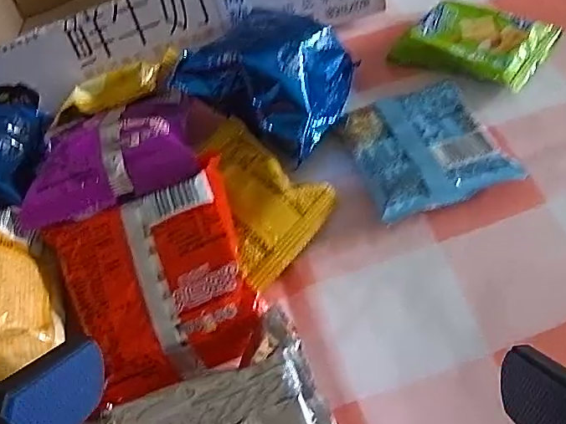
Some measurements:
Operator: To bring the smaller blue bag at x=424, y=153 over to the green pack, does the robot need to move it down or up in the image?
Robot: up
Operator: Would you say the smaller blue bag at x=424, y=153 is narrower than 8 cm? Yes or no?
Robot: yes
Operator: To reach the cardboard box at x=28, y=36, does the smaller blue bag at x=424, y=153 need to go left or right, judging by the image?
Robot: left
